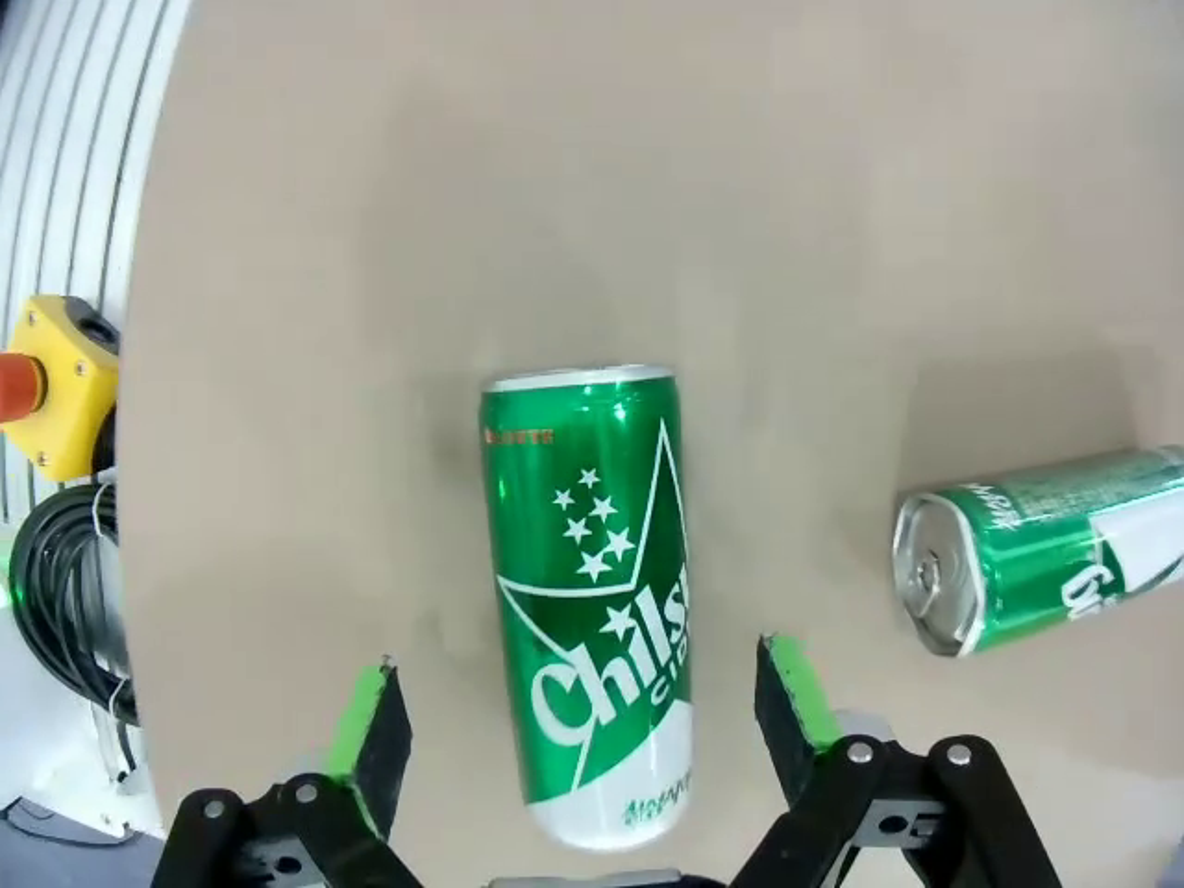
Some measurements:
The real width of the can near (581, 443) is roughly 0.05 m.
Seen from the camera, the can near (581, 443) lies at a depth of 0.15 m.
